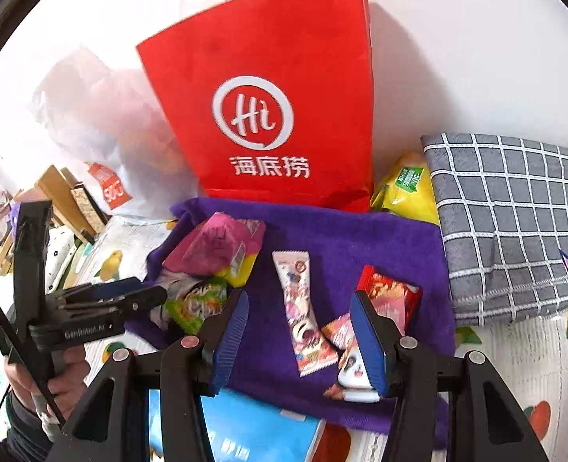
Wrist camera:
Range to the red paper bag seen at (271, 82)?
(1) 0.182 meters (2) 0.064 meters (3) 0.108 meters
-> 1
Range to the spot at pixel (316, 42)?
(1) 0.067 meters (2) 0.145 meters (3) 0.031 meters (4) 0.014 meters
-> 2
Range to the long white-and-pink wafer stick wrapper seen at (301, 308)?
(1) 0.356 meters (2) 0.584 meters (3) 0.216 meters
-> 3
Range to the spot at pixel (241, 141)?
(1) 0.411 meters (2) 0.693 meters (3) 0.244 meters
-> 3
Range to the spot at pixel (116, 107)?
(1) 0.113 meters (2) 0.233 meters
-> 2
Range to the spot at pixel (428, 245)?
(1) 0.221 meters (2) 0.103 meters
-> 1
